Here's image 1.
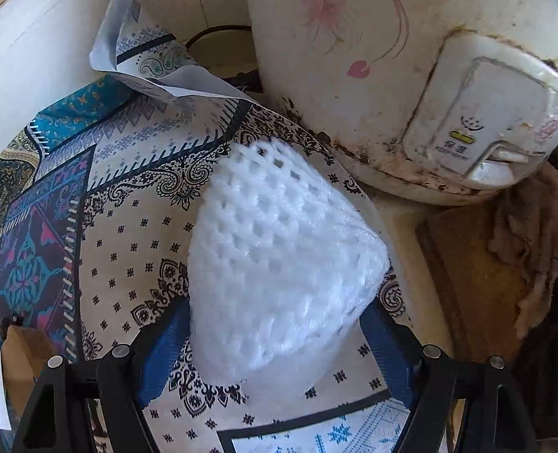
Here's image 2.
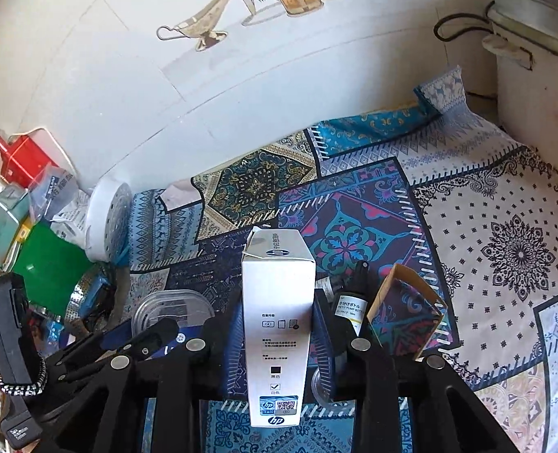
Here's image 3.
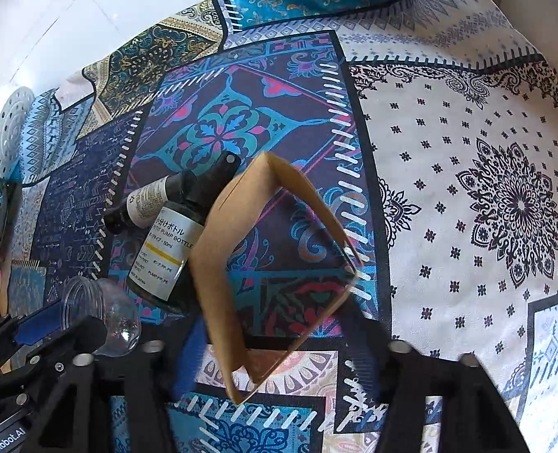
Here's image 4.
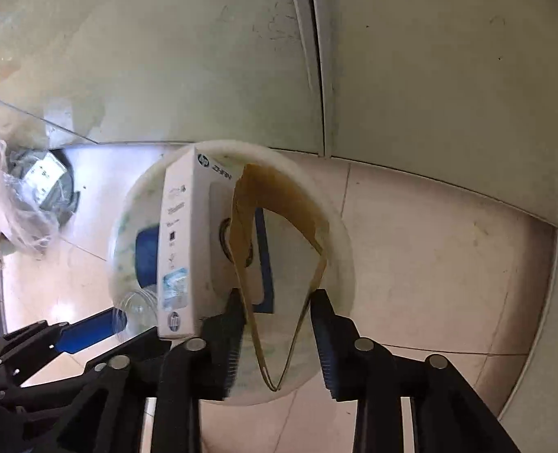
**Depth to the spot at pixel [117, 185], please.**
34 cm

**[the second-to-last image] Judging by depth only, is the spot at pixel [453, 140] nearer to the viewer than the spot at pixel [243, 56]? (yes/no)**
yes

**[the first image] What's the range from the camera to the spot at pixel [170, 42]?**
16 cm

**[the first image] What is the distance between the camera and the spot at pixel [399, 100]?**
8 cm

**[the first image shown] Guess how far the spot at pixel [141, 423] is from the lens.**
4 cm

